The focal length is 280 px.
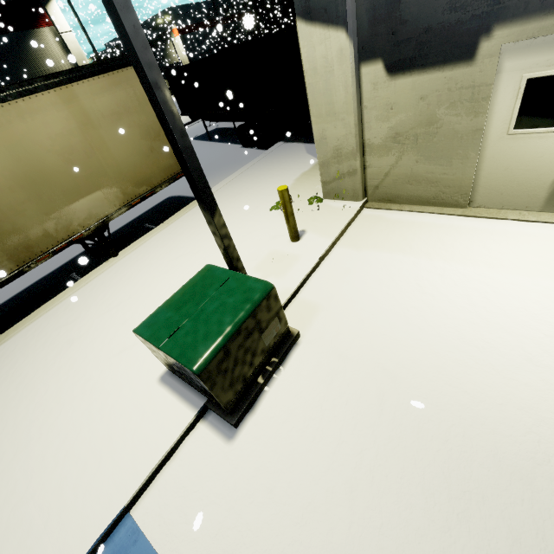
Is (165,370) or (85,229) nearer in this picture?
(165,370)

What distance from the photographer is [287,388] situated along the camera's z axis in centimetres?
356

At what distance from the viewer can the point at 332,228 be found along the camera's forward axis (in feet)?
18.9

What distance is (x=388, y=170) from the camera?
18.7 ft

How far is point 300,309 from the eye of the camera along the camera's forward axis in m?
4.50

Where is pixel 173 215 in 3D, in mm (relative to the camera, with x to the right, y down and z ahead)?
(-3122, -1842, 8359)

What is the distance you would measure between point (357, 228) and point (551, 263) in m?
3.00

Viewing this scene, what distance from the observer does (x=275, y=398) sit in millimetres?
3490

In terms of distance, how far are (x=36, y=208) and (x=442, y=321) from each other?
7634 mm

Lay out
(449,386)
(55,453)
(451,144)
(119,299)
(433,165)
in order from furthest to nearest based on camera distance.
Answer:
(119,299), (433,165), (451,144), (55,453), (449,386)

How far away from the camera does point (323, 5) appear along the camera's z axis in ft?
14.3

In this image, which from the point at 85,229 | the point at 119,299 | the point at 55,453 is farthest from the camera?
the point at 85,229

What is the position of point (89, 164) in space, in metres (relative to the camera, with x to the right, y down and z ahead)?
(-4.18, -2.52, 6.18)

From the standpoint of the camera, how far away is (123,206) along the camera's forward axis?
6.93 metres

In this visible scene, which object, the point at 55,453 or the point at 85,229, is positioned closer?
the point at 55,453

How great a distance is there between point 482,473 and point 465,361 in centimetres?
115

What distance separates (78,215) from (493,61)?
316 inches

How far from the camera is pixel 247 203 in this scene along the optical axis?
305 inches

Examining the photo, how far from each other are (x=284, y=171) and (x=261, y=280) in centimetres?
635

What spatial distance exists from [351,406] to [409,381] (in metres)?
0.75

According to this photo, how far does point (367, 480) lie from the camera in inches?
105

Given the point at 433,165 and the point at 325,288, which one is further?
the point at 433,165

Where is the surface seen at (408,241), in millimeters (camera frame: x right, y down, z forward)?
(2413, -661, 5098)
